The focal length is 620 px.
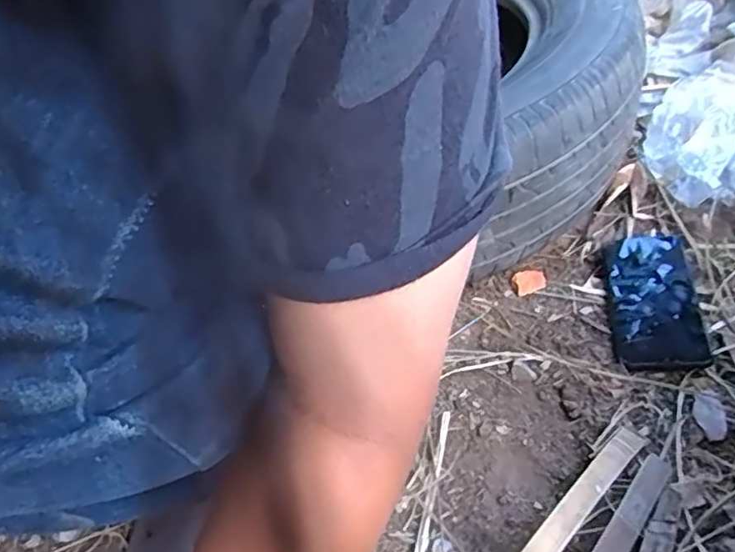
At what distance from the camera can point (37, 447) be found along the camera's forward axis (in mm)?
144

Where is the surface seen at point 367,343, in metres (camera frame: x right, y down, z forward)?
(0.000, 0.022, 0.202)

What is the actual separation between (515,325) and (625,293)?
113 mm

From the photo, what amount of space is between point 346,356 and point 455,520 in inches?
12.19

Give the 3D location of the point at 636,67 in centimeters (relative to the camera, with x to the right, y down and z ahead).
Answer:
(27.0, -21.0, 64.0)

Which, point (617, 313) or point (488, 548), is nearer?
point (488, 548)

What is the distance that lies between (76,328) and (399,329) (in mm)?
101

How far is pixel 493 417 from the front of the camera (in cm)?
53.5

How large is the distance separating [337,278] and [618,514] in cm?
35.0

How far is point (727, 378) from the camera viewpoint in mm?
543

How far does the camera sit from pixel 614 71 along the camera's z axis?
24.44 inches

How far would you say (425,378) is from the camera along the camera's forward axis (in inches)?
8.80

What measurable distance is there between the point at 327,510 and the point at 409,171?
0.131m

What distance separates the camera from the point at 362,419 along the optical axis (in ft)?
0.713

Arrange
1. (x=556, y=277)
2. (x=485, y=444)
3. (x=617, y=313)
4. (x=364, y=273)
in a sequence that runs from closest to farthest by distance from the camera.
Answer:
(x=364, y=273) → (x=485, y=444) → (x=617, y=313) → (x=556, y=277)

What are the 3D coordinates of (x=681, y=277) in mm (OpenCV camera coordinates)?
(302, 2, 609)

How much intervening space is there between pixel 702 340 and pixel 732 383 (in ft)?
0.139

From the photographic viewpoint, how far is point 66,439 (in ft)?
0.486

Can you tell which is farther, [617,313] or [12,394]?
[617,313]

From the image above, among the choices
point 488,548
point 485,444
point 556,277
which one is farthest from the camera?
point 556,277

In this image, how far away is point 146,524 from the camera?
43.1 centimetres

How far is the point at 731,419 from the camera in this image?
0.503 meters

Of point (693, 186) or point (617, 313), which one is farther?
point (693, 186)
